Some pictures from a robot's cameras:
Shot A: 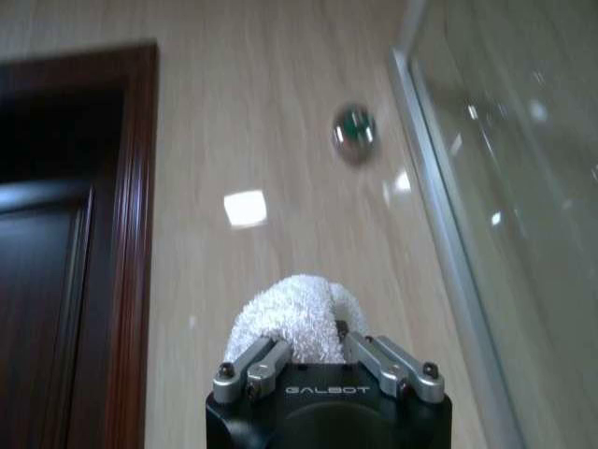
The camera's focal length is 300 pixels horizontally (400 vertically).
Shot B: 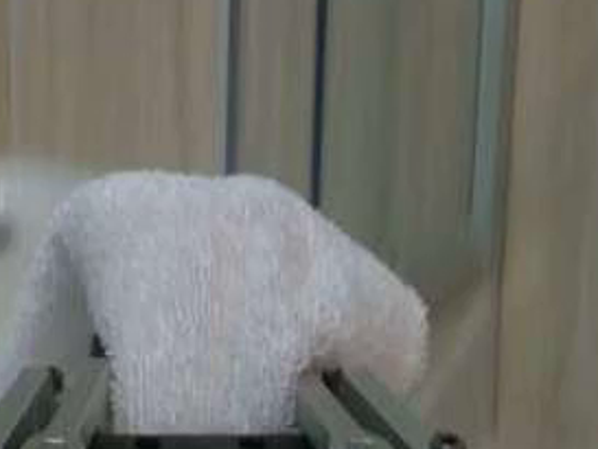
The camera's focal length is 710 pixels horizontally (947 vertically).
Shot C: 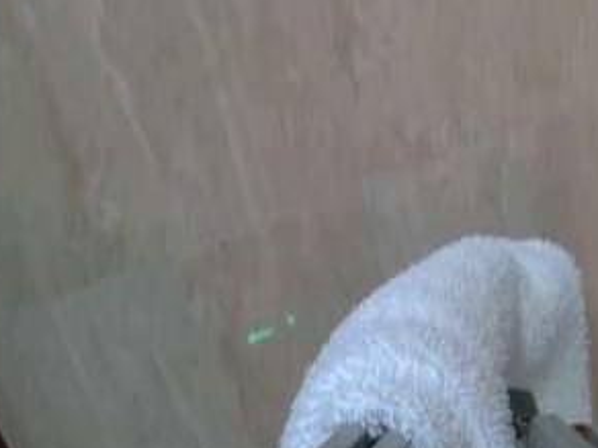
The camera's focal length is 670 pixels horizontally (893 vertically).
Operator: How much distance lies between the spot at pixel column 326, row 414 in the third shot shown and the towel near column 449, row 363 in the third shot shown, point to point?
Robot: 3.2 cm.
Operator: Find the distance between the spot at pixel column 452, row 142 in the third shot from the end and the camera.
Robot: 56.5 cm.
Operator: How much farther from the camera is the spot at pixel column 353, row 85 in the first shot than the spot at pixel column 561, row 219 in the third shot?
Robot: 31.0 cm.
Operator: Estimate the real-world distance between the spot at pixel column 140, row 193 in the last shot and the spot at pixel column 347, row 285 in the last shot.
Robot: 11.8 cm.
